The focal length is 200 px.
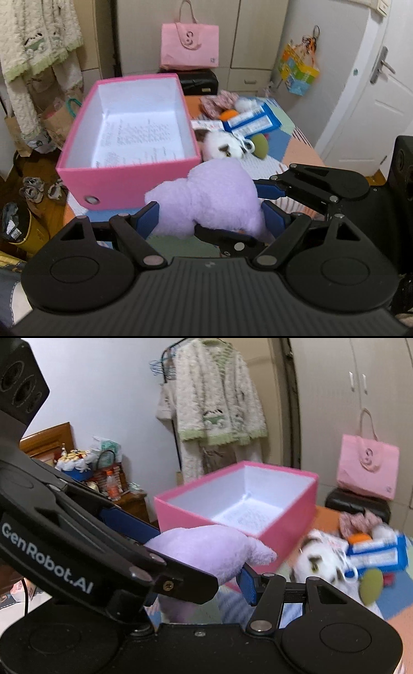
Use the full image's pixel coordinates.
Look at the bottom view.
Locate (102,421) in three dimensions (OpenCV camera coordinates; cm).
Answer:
(-70.2, -59.4, 120.4)

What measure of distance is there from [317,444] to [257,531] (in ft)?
2.767

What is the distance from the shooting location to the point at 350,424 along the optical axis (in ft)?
2.627

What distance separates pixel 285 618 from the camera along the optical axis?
22.7 centimetres

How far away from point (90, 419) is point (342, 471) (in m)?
1.516

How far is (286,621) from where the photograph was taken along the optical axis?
0.733 feet

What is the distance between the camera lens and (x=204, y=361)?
89.4 centimetres

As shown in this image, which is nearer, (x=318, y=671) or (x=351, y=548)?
(x=318, y=671)

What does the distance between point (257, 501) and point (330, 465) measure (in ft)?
2.372

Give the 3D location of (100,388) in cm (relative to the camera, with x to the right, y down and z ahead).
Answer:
(-70.8, -81.7, 110.6)

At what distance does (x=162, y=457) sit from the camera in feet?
5.231

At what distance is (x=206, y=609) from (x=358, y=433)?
1066 mm

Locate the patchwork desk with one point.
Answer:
(408, 610)

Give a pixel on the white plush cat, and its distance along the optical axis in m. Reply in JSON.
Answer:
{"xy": [316, 563], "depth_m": 0.236}

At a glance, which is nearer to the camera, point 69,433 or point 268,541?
point 268,541

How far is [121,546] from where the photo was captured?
0.070 meters

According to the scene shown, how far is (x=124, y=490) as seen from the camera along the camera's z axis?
1197 mm

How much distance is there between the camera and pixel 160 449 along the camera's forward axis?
156.2 cm

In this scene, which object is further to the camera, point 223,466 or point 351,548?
point 223,466
